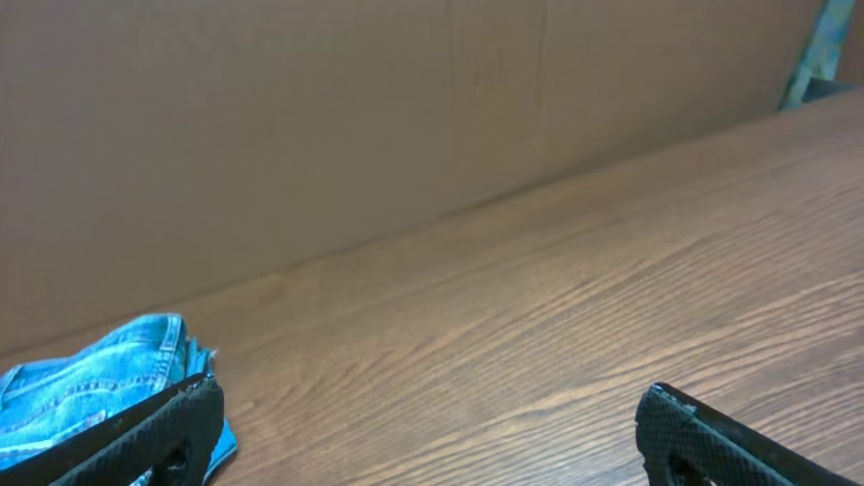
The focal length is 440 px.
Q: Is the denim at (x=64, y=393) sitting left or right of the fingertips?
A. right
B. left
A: B.
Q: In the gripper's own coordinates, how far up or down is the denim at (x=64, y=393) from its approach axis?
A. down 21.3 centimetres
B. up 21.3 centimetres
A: A.
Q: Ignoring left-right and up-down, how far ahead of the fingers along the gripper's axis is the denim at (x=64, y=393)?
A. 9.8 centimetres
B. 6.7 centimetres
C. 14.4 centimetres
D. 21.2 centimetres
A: D.
